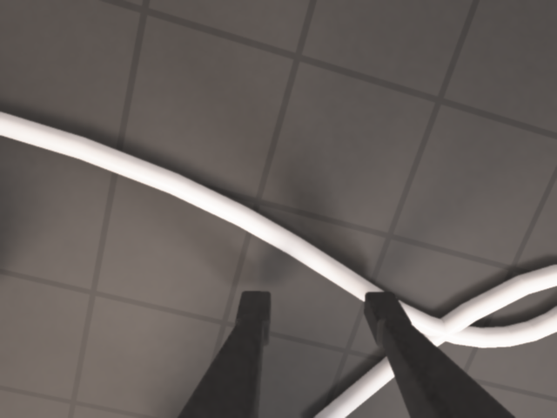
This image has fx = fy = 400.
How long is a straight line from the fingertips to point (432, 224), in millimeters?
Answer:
48
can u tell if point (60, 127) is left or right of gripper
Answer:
left
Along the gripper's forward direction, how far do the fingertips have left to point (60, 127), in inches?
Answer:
0.2
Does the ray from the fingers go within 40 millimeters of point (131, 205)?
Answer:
No
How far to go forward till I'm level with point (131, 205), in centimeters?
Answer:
0.7
